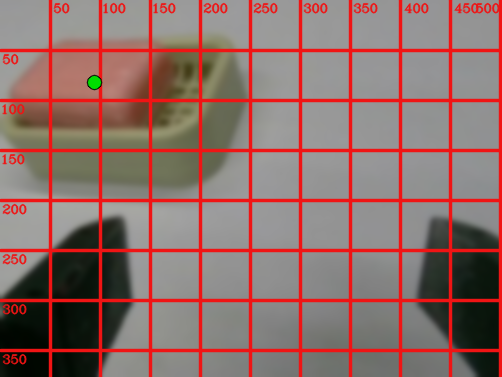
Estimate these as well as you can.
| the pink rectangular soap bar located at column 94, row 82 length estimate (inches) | 3.3 |
